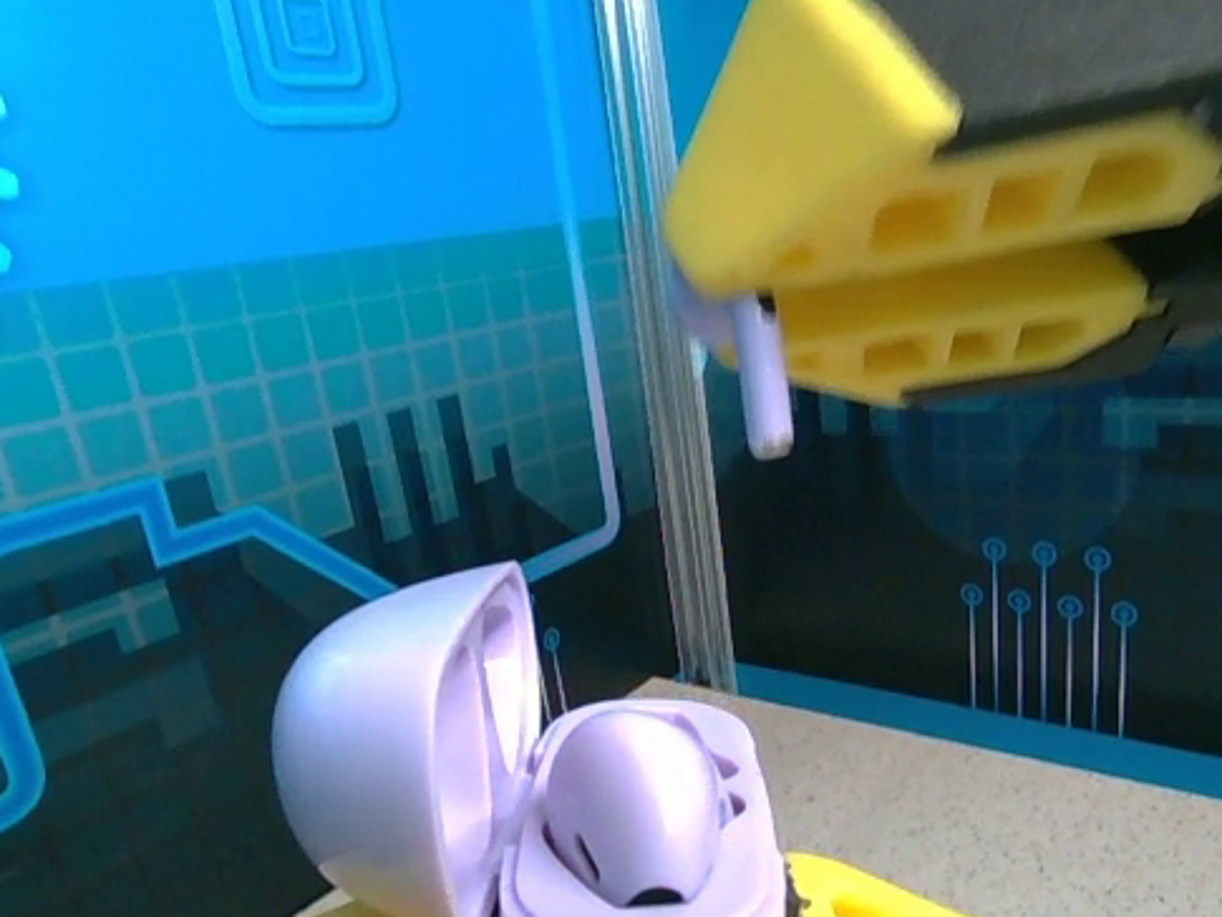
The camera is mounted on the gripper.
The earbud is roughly 1.2 centimetres across.
